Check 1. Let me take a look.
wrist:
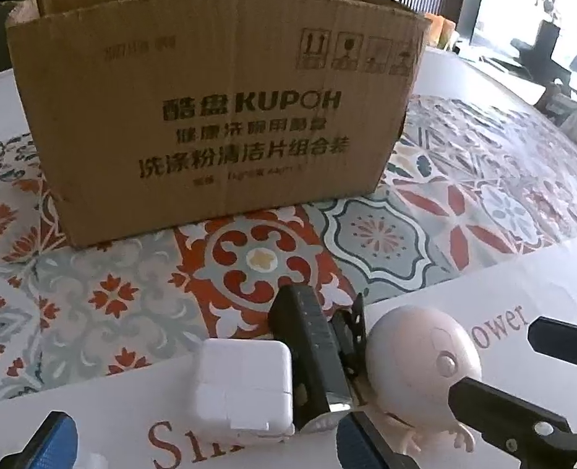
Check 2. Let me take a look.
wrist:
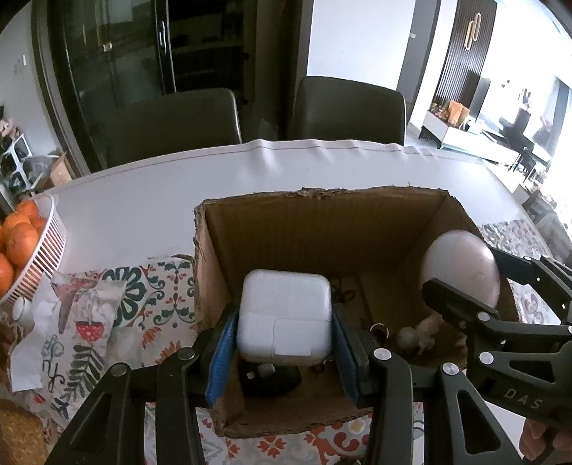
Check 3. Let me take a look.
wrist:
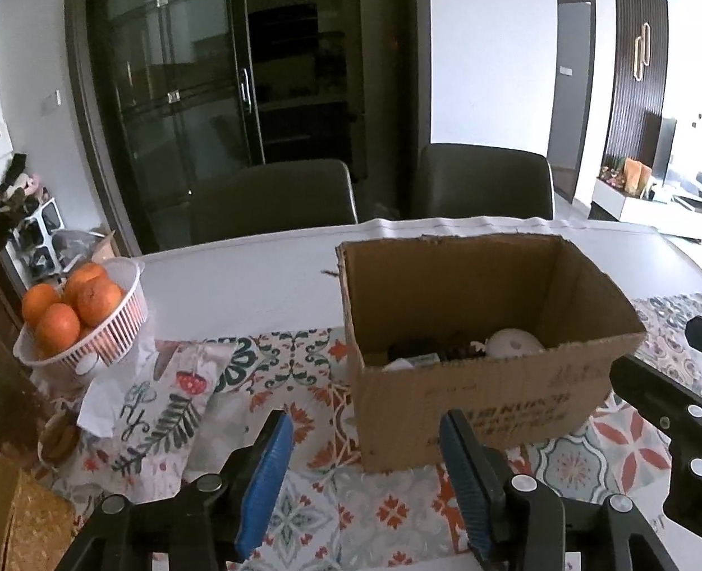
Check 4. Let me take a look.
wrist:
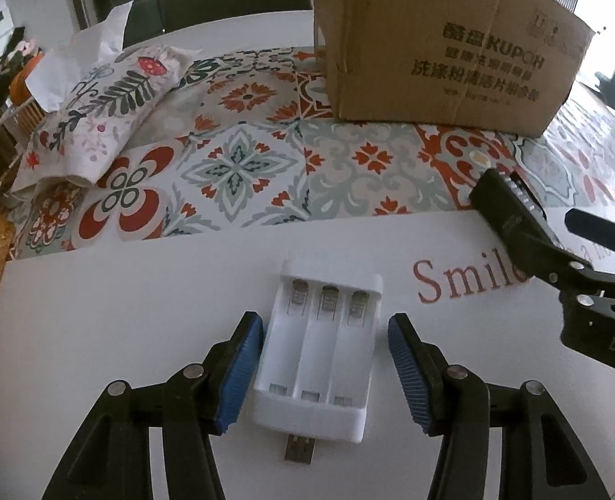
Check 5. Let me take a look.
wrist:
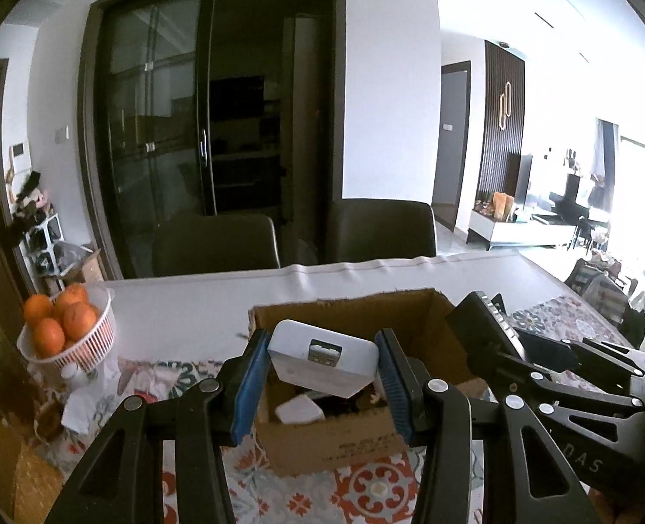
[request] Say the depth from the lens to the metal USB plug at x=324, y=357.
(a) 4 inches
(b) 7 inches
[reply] a
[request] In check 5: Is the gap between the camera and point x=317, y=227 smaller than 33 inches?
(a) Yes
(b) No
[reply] b
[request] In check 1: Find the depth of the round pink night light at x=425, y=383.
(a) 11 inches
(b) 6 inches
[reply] b
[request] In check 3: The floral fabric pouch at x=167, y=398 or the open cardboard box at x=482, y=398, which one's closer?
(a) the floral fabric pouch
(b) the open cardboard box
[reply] b
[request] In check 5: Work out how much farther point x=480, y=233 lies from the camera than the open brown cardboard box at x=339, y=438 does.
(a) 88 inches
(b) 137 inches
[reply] a
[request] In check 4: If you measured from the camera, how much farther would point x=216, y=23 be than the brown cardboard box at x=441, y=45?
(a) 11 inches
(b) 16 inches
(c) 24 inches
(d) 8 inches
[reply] a
